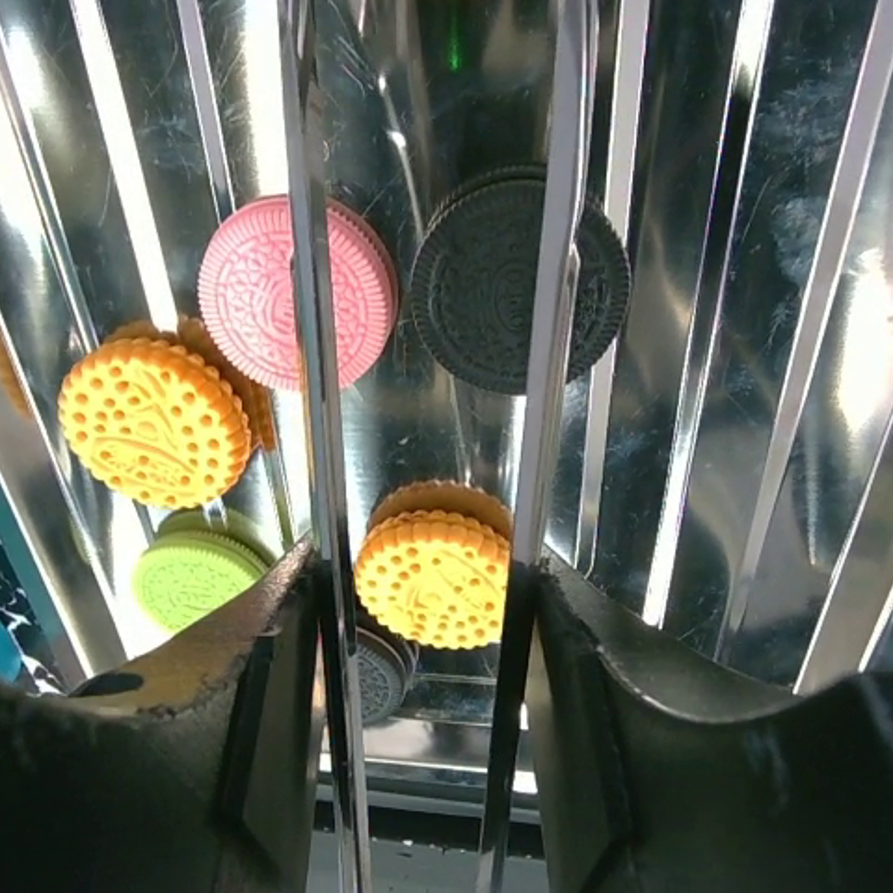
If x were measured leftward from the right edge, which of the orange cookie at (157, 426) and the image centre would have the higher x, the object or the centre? the object
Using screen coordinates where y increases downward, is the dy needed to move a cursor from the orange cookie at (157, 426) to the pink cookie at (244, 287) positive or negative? negative
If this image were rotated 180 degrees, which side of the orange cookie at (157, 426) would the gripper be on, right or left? left
